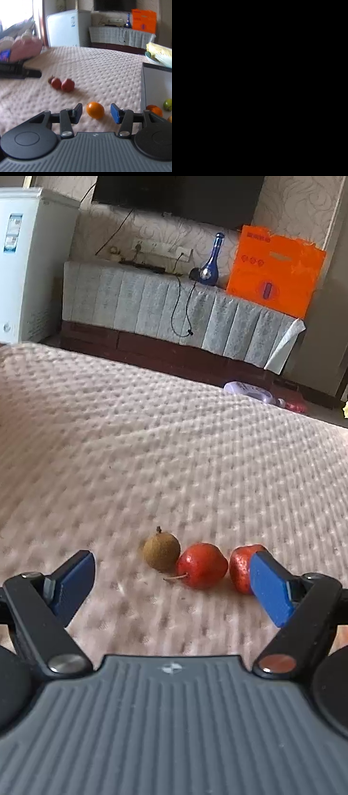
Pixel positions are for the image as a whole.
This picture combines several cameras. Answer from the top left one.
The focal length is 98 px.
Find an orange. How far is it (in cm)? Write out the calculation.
Pixel: (95, 109)
Endpoints: (86, 106), (104, 115)
Size in pixels = sqrt((104 - 86)^2 + (115 - 106)^2) = 20 px
Actual size ≈ 3.8 cm
Depth = focal length * actual size / size in pixels = 98 * 3.8 / 20 = 18.6 cm
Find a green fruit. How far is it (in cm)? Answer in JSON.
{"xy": [168, 104], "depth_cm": 16.5}
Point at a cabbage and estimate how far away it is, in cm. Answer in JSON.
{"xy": [164, 57], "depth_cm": 33.3}
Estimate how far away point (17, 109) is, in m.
0.18
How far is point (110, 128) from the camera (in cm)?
16.3
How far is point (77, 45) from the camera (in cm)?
179.1
